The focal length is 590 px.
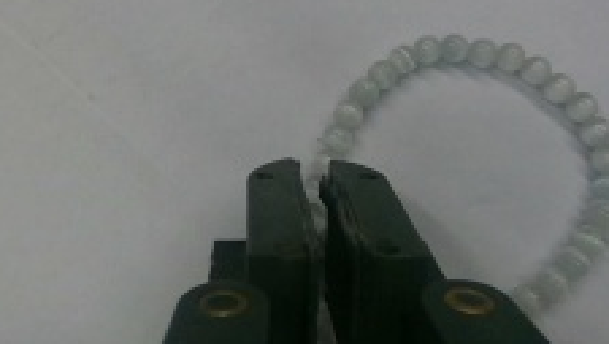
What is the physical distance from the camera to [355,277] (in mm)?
78

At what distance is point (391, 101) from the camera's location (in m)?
0.125

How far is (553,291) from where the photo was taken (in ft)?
0.301

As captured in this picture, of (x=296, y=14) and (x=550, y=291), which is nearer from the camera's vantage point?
(x=550, y=291)

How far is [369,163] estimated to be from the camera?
0.111 m

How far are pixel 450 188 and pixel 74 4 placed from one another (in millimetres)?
91

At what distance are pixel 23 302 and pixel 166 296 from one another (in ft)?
0.091

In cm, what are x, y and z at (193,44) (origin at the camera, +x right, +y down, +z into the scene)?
(-2.4, -2.8, 12.7)

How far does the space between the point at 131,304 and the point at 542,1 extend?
10.8 cm

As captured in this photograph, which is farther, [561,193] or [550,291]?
[561,193]

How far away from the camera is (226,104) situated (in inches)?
4.84

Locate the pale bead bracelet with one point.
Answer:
[558, 96]

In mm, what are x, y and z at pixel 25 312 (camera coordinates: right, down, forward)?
(-53, 27, 108)

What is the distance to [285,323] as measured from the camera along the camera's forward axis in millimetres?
80

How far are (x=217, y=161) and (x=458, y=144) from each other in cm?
4.9

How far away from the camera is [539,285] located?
92 millimetres

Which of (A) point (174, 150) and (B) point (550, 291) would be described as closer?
(B) point (550, 291)

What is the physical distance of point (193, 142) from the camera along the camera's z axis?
0.393 ft
